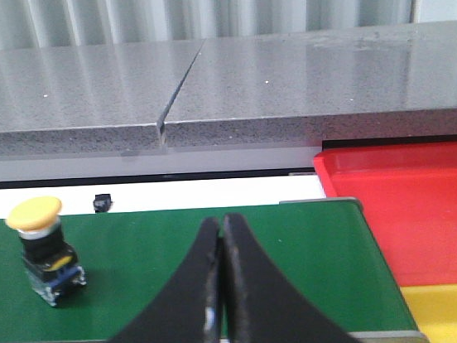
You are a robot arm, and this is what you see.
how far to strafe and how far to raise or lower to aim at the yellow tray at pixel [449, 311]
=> 181 millimetres right; 174 millimetres down
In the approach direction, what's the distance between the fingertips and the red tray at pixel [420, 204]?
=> 315 millimetres
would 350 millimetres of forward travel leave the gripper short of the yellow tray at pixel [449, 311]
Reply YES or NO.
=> NO
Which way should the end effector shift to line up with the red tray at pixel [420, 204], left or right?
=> Right
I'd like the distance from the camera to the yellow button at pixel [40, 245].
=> 278 millimetres
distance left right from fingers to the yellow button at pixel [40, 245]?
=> 124 millimetres left
